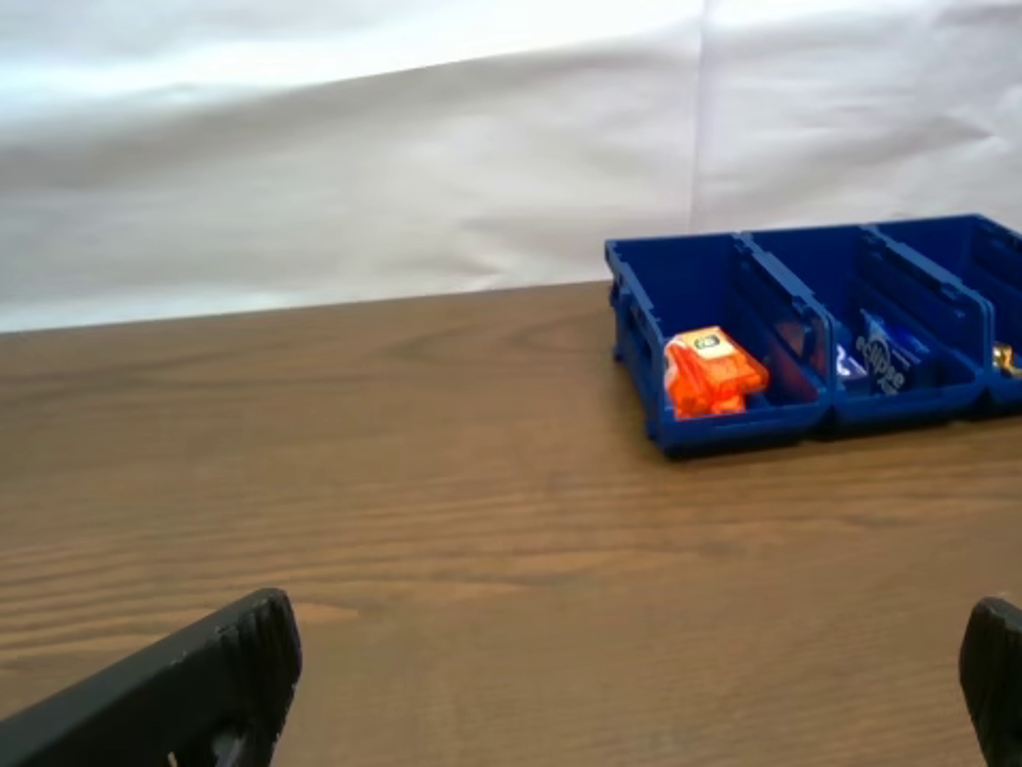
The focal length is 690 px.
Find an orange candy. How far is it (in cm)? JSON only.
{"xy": [712, 376], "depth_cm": 40.8}
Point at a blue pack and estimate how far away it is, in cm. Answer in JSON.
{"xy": [912, 320], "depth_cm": 45.9}
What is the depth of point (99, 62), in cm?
47.3
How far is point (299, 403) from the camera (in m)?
0.457
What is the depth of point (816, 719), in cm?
26.7
